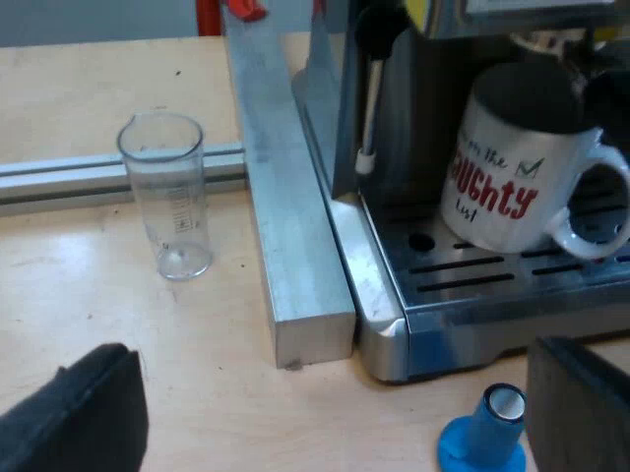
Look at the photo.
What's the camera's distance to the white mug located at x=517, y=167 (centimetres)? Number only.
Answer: 34.8
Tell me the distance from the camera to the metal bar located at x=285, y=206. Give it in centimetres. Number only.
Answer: 43.2
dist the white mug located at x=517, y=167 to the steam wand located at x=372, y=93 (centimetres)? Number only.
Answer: 9.8
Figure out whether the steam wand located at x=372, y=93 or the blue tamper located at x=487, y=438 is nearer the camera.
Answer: blue tamper
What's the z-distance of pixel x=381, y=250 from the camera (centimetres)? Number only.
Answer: 39.6
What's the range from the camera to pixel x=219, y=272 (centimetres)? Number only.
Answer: 45.4
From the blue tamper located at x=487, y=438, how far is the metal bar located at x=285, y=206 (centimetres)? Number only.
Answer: 20.8
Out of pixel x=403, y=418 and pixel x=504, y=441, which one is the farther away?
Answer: pixel x=403, y=418
